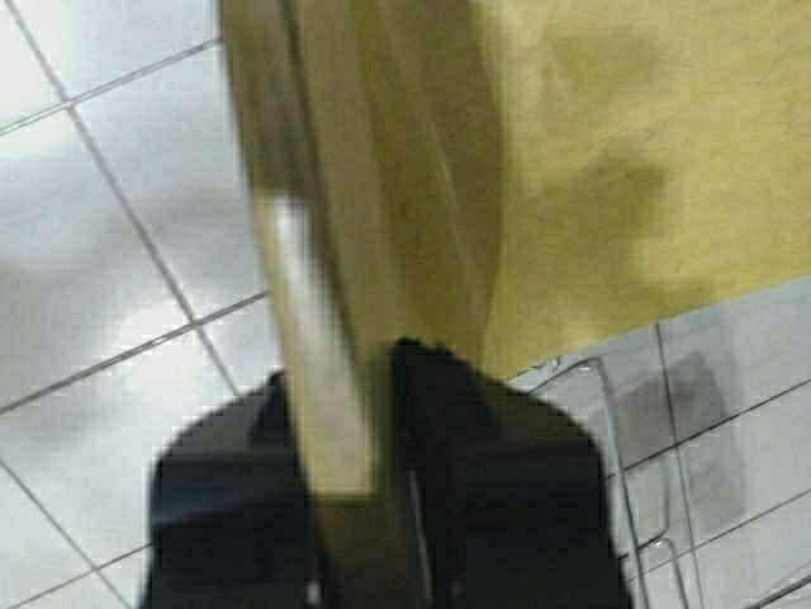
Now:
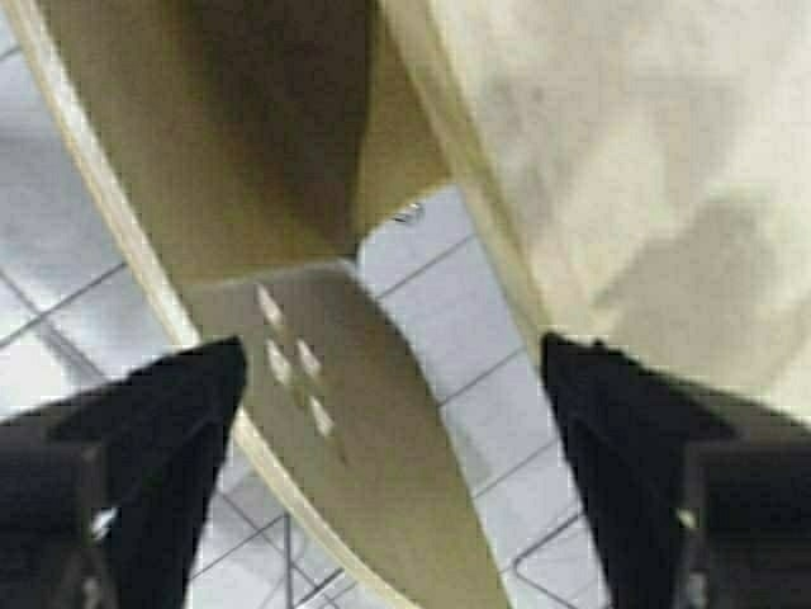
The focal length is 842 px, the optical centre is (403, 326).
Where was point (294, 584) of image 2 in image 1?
out of view
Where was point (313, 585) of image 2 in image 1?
out of view
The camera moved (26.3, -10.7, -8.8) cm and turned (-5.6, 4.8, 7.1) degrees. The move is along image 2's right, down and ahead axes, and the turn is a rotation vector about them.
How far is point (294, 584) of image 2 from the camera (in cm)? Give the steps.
Same point in image 1: out of view, so can't triangulate
Depth: about 141.6 cm
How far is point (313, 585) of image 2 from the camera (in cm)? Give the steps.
Same point in image 1: out of view, so can't triangulate
Depth: about 143.5 cm
